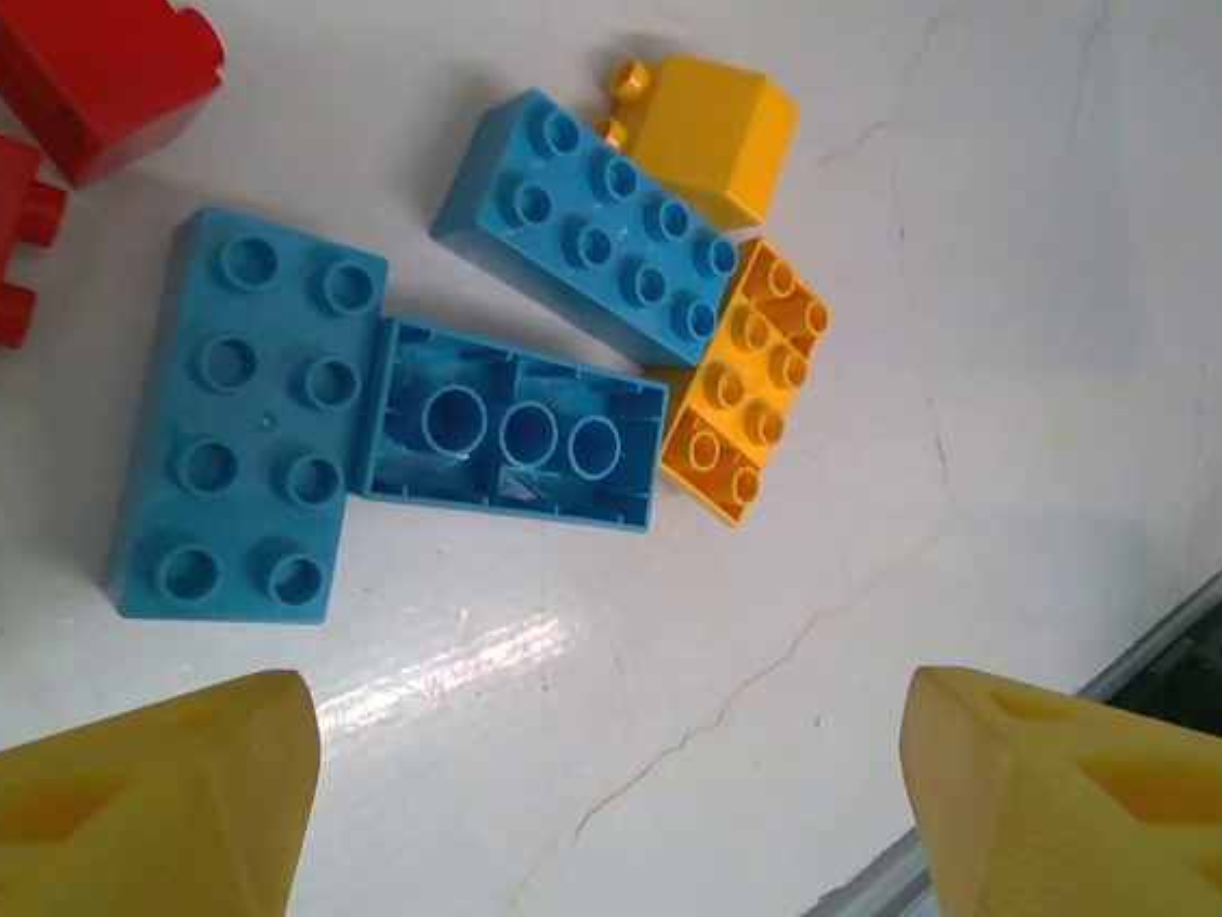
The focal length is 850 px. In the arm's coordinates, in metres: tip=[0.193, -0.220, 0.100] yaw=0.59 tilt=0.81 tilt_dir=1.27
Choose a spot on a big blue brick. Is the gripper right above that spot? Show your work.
Big blue brick: pixel (474, 424)
Where the gripper would land: (323, 595)
Offset right in the picture ≈ 0.020 m
Offset up in the picture ≈ 0.031 m
Picture right, in the arm's axes = (cos(yaw), sin(yaw)) = (cos(0.59), sin(0.59)) = (0.831, 0.556)
Picture up, in the arm's axes = (-sin(yaw), cos(yaw)) = (-0.556, 0.831)
Move = offset right × picture right + offset up × picture up = 0.020 × (0.831, 0.556) + 0.031 × (-0.556, 0.831) = (-0.001, 0.037) m
Target = tip + move = (0.193, -0.220) + (-0.001, 0.037) = (0.192, -0.183) m
Length of the move = √((-0.001)² + 0.037²) = 0.037 m
Lined up (within 0.02 m)? 0.037 ≥ 0.02, so no
